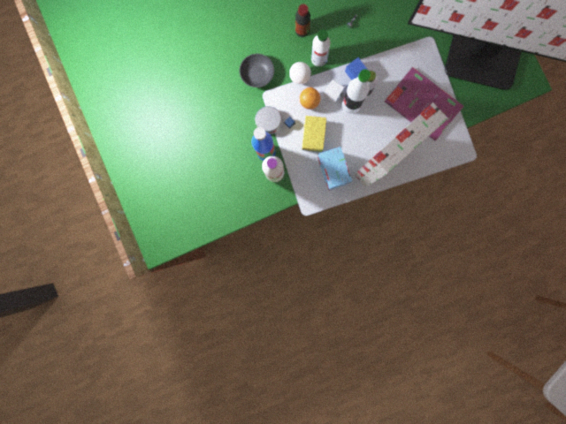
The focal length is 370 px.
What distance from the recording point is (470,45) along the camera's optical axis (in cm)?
119.2

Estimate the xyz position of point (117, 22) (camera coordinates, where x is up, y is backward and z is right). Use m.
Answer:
(0.635, -1.245, -0.555)

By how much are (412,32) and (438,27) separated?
0.418 feet

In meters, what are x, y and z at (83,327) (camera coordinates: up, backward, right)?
(-0.614, -1.976, -1.060)

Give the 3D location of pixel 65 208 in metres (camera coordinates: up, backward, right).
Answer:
(0.022, -2.014, -1.177)

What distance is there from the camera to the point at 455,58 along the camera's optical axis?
1.191 m

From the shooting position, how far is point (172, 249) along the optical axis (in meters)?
1.198

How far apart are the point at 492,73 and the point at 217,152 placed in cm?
91.2

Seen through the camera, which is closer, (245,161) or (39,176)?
(245,161)

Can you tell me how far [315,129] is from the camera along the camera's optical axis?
3.821 feet

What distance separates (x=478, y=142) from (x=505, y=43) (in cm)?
96.7

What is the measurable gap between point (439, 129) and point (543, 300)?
4.142 ft

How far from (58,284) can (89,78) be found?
4.129ft

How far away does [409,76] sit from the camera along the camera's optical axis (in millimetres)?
1192

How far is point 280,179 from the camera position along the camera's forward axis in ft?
3.918

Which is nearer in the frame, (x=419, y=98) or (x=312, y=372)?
(x=419, y=98)

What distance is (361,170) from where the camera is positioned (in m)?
1.087

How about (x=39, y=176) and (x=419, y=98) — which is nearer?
(x=419, y=98)

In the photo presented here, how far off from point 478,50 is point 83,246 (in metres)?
2.006

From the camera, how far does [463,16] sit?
40.16 inches

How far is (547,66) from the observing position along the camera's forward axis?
1.976m
